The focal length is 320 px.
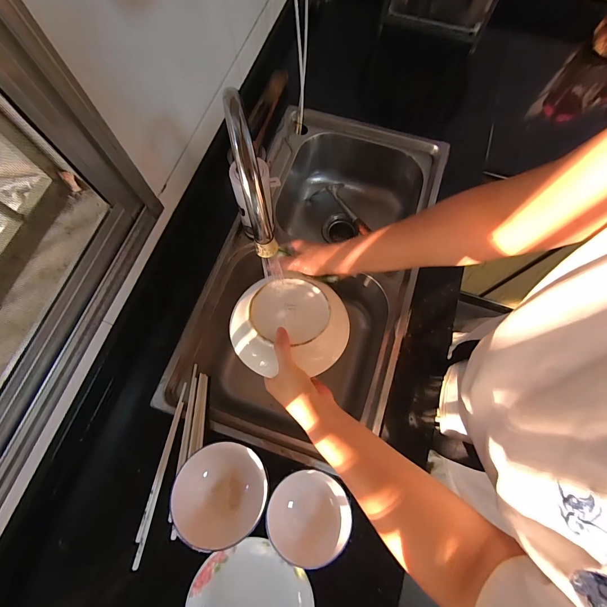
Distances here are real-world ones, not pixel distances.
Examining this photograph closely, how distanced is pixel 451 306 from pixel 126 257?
59.8cm

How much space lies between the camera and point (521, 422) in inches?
10.48

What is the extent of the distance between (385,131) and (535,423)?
27.77 inches

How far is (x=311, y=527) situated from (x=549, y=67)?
4.462ft

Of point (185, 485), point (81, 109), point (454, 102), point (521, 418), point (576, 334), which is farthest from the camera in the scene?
point (454, 102)

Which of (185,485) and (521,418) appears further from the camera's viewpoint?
(185,485)

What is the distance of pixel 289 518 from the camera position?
46.9 cm

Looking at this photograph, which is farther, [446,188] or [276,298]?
[446,188]

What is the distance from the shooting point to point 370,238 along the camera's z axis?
448 mm

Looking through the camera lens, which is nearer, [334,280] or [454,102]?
[334,280]

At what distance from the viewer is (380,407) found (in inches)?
21.51

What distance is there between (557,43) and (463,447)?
3.835 ft

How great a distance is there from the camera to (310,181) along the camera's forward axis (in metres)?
0.877

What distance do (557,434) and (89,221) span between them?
0.704m

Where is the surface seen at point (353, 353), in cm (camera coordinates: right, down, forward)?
(11.8, 11.7, 75.1)

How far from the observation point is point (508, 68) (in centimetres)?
97.6

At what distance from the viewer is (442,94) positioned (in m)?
1.046

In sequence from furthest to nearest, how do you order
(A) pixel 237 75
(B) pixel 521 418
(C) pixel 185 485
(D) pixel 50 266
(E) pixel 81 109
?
(A) pixel 237 75 > (D) pixel 50 266 > (C) pixel 185 485 > (E) pixel 81 109 > (B) pixel 521 418

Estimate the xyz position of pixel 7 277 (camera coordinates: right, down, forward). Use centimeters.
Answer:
(-50.1, -4.3, 54.2)

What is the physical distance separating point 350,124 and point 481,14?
1.405 feet

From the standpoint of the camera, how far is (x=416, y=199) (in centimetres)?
79.5

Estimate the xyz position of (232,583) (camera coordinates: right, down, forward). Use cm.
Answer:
(-11.4, 45.1, 51.5)

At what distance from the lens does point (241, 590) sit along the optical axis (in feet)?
1.688
